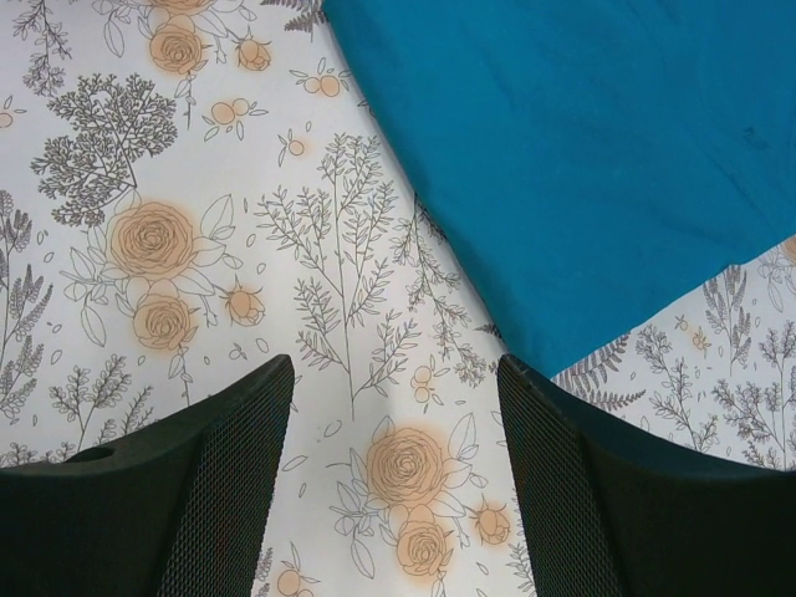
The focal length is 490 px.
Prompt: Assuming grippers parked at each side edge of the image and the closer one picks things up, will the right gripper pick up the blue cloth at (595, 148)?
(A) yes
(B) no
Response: (A)

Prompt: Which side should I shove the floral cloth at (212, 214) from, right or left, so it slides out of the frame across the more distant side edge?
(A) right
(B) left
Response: (B)

